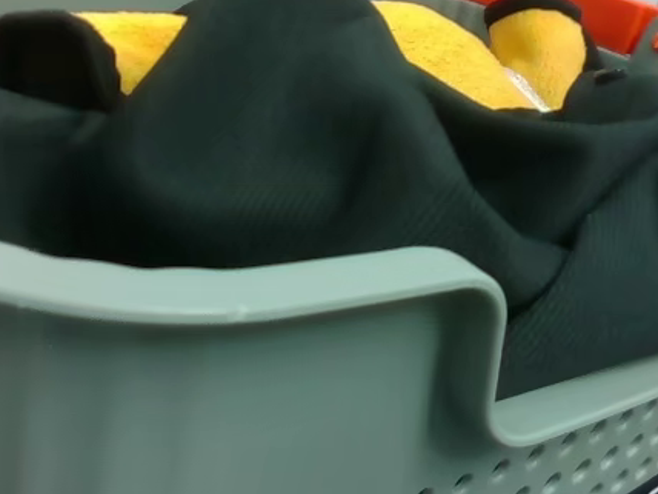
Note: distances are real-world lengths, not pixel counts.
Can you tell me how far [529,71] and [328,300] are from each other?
0.924 feet

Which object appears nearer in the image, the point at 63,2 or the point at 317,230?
the point at 317,230

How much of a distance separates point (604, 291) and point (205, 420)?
0.299ft

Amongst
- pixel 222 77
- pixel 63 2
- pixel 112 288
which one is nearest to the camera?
pixel 112 288

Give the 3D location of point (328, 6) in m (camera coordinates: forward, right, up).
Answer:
(0.198, 0.000, 0.051)

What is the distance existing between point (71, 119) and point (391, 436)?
0.097 m

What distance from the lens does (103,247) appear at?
168 millimetres

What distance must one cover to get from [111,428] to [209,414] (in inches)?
0.49

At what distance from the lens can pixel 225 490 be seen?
12.7cm

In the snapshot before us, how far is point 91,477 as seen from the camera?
0.377 feet

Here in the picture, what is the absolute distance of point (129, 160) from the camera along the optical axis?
162mm

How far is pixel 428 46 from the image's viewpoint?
32.6 centimetres

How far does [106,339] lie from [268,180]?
68mm

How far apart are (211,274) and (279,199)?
5.8 centimetres

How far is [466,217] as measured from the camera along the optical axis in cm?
15.0

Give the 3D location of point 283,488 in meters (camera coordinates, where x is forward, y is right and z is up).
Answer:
(0.135, -0.007, -0.035)

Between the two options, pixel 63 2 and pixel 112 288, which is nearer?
pixel 112 288

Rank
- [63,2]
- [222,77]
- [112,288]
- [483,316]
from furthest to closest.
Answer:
[63,2] → [222,77] → [483,316] → [112,288]

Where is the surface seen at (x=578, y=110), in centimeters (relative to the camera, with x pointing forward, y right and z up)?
(27.0, 7.2, 3.9)

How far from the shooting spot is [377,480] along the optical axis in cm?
15.0

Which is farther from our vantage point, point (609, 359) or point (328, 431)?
point (609, 359)

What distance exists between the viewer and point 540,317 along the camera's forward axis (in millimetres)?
168

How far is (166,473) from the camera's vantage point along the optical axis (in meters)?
0.119
